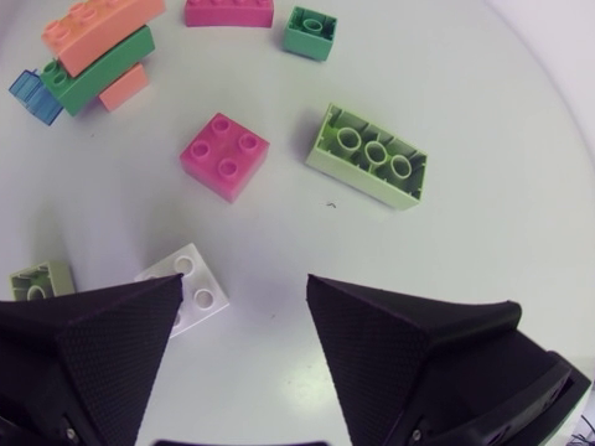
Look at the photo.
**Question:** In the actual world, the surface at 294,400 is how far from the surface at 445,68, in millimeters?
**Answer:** 278 millimetres.

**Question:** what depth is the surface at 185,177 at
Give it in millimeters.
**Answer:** 137 millimetres.

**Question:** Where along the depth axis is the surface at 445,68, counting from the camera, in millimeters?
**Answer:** 204 millimetres.

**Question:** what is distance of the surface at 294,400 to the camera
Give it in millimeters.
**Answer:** 127 millimetres.

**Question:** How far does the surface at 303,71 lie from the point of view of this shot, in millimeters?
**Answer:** 166 millimetres.

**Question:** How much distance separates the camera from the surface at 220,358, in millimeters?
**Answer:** 124 millimetres.

